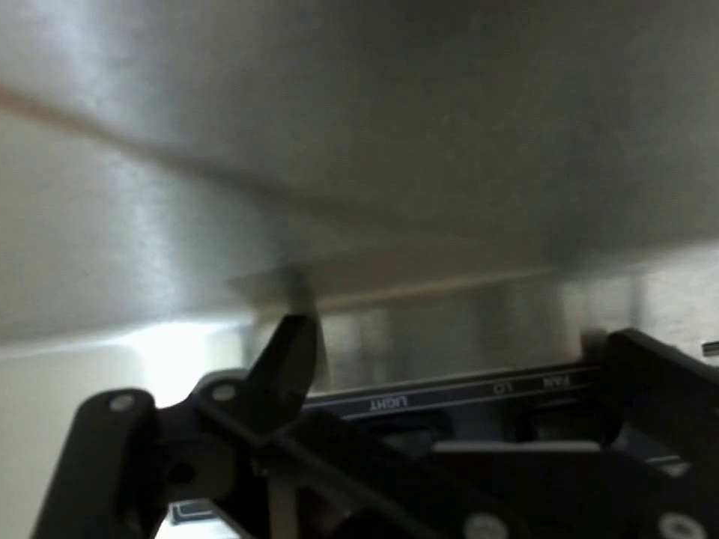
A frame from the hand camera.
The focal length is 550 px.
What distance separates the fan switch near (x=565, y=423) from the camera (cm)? 14.7 cm
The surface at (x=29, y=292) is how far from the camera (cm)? 13.3 cm
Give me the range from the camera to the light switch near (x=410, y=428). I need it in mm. 152 mm
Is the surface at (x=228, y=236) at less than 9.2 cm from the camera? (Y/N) N
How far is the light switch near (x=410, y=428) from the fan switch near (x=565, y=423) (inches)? 1.6 in
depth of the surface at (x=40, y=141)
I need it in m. 0.087 m
